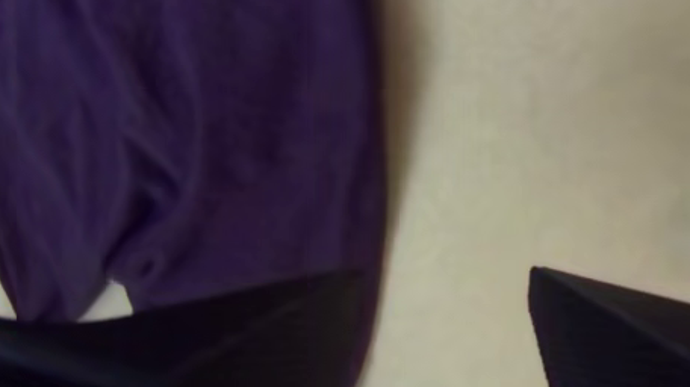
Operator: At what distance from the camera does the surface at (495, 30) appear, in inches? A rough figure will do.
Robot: I'd say 6 in.
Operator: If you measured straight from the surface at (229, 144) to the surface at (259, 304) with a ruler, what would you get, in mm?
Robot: approx 147 mm
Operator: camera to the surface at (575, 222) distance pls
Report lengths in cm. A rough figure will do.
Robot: About 15 cm from the camera.
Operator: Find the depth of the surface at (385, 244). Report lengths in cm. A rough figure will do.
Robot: The camera is 19 cm from the surface at (385, 244).
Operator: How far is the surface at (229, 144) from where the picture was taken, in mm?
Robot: Its depth is about 212 mm.
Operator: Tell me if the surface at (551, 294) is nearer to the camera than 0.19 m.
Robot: yes
